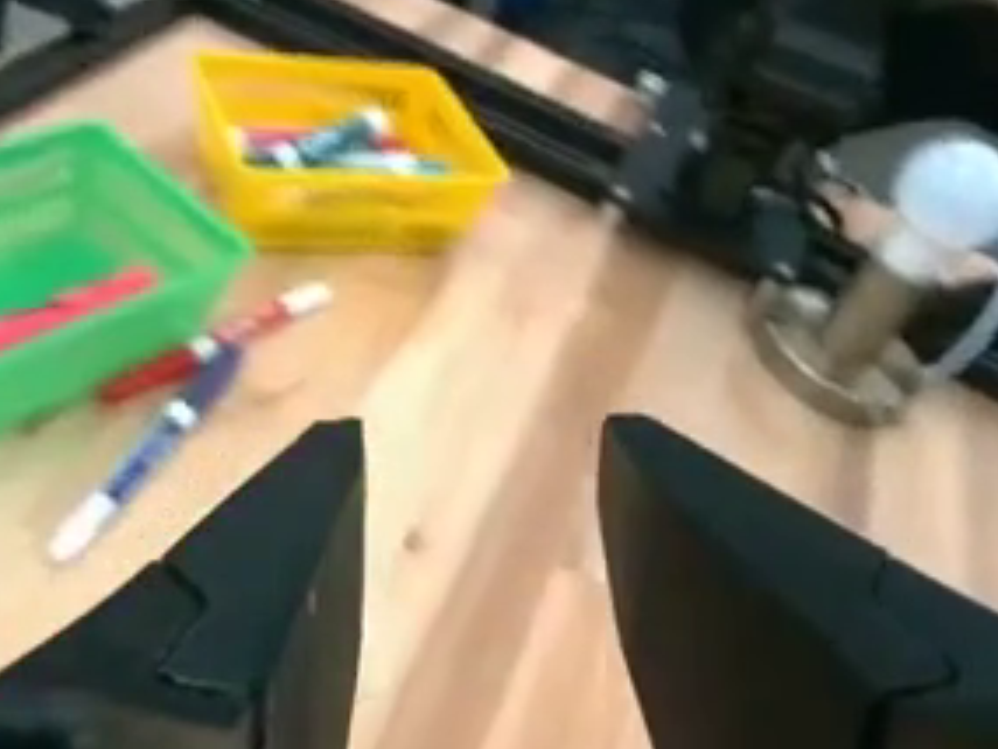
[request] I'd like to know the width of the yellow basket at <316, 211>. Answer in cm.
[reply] Roughly 15.7 cm.
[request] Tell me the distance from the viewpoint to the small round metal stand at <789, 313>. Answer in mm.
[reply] Somewhere near 653 mm.
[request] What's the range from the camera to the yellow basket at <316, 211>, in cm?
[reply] I'd say 57.6 cm.
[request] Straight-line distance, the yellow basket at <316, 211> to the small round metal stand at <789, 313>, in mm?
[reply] I'd say 283 mm.
